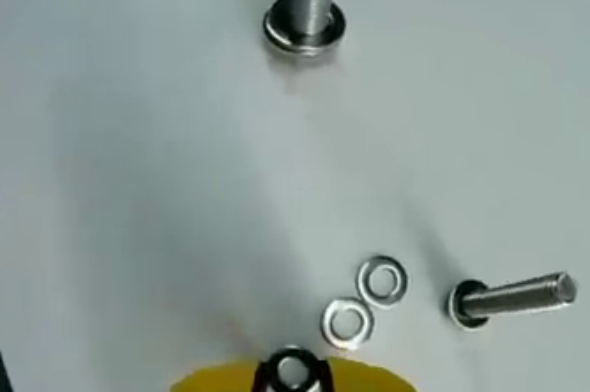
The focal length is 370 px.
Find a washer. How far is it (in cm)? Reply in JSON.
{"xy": [378, 263], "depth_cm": 13.4}
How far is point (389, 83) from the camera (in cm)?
16.1
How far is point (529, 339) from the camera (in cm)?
12.3
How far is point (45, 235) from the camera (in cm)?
13.7
